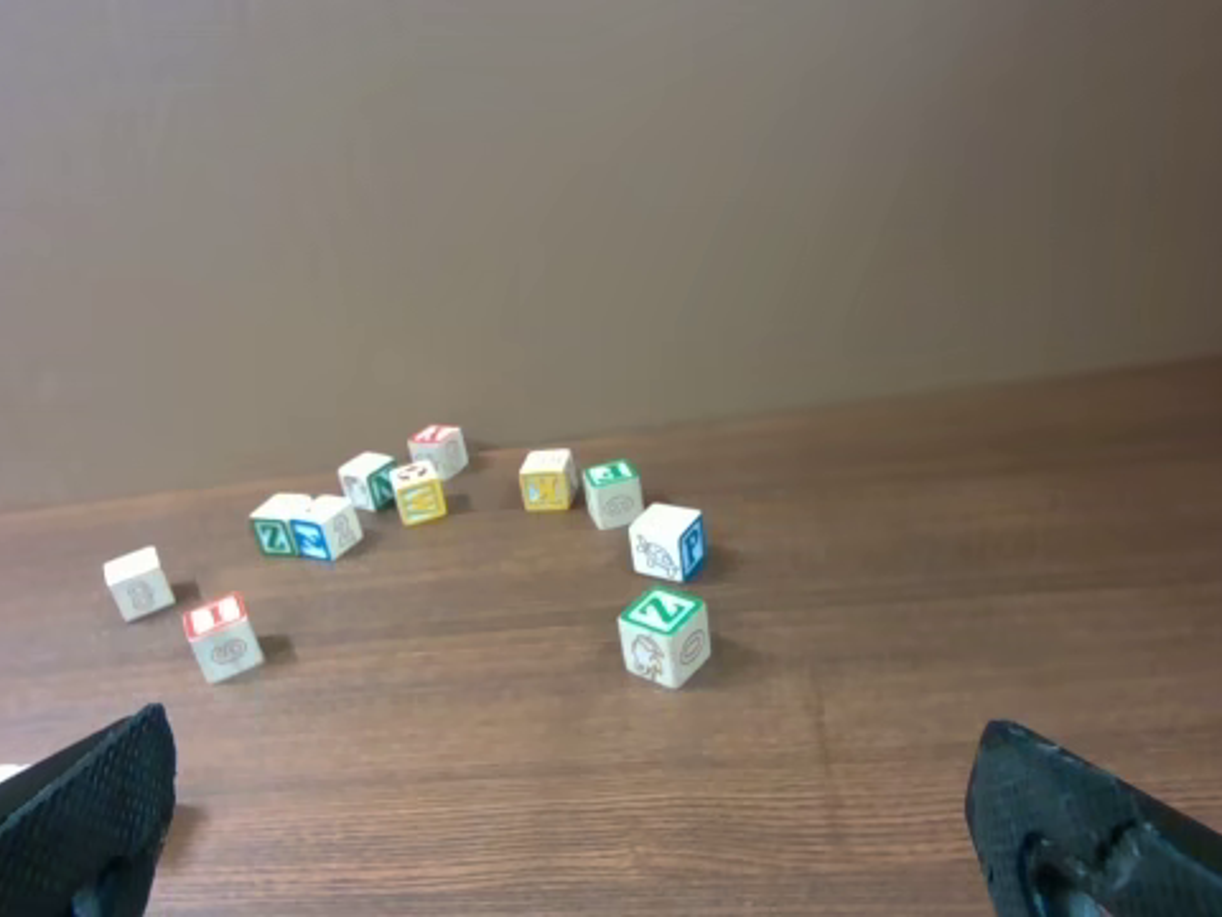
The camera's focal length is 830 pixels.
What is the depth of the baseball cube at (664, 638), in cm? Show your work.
True span ≈ 4.2 cm
Edges: (664, 589), (664, 683)
Span in the image = 683 - 589 = 94 px
Depth = focal length * true span / span in the image = 830 * 4.2 / 94 = 37.1 cm
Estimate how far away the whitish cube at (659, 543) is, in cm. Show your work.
True span ≈ 3.8 cm
Edges: (632, 543), (703, 543)
Span in the image = 703 - 632 = 71 px
Depth = focal length * true span / span in the image = 830 * 3.8 / 71 = 44.4 cm
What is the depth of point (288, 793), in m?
0.352
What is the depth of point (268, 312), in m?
0.612
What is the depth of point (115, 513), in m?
0.655
